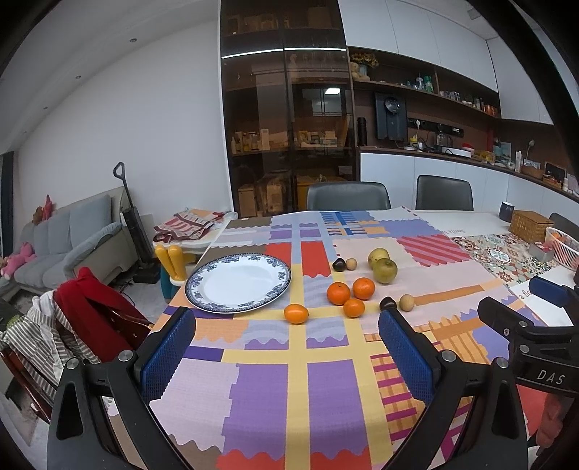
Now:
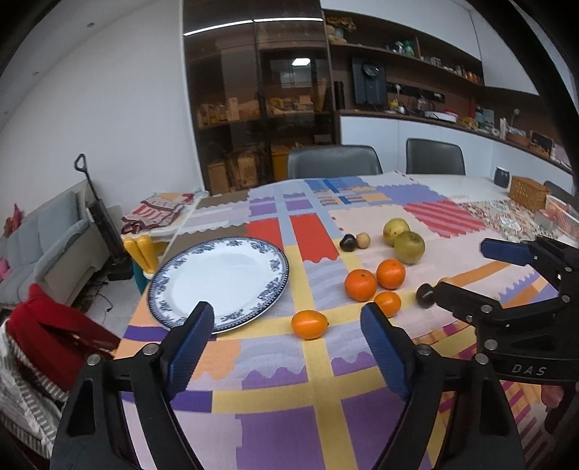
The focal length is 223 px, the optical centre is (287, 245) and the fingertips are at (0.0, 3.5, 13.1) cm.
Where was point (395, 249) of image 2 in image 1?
[373, 271]
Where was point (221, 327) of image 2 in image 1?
[237, 309]
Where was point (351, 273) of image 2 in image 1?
[332, 284]
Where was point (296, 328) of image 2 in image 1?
[286, 315]
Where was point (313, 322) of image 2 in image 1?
[297, 312]
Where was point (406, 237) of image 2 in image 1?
[382, 262]
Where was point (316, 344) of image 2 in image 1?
[299, 328]
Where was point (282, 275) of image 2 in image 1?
[285, 282]
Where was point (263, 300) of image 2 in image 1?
[269, 296]
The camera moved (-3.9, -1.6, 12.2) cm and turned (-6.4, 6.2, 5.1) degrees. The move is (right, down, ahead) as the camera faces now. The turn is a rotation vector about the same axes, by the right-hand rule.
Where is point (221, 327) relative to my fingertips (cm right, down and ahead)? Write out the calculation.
Match in image 1: (237, 309)
Lens distortion: small
With the camera's turn undone = (237, 309) rotated by (6.4, -6.2, -5.1) degrees = (218, 289)
Shift in y = 289 - 327 = -38 px
Pixels from centre = 289 - 245 = 44 px
Depth = (focal length * move down - pixels from centre * move ahead) / shift = (223 * (-1.6) - 44 * 12.2) / (-38) = (-356.8 - 536.8) / (-38) = -893.6 / (-38) = 23.5 cm
Right of the camera: about -7.5 cm
Down from the camera: about 9.3 cm
From the fingertips = (right, down, depth) - fingertips = (-7.5, 9.3, 23.5) - (0.0, 3.5, 13.1) = (-7.5, 5.8, 10.4) cm
Between the fingers? no
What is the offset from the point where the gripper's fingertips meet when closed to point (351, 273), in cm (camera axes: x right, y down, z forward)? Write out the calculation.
Match in image 1: (332, 284)
Lens distortion: small
With the camera's turn undone = (332, 284) rotated by (6.4, -6.2, -5.1) degrees = (309, 255)
Shift in x = 309 - 351 = -42 px
Pixels from centre = 309 - 287 = 22 px
Depth = (focal length * move right - pixels from centre * move ahead) / shift = (223 * (-3.9) - 22 * 12.2) / (-42) = (-869.7 - 268.4) / (-42) = -1138.1 / (-42) = 27.1 cm
Right of the camera: about 8.2 cm
Down from the camera: about 3.5 cm
From the fingertips = (right, down, depth) - fingertips = (8.2, 3.5, 27.1) - (0.0, 3.5, 13.1) = (8.2, 0.0, 14.0) cm
Between the fingers? no
